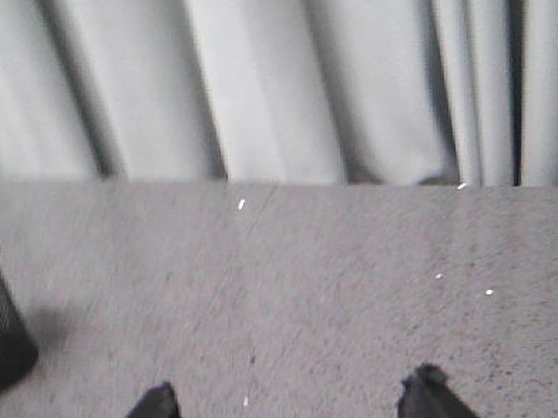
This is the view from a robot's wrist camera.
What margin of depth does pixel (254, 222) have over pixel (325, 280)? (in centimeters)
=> 9
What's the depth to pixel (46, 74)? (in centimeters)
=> 74
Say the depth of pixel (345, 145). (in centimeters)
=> 73
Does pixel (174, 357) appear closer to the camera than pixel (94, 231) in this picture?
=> yes
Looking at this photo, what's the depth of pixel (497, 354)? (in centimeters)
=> 46
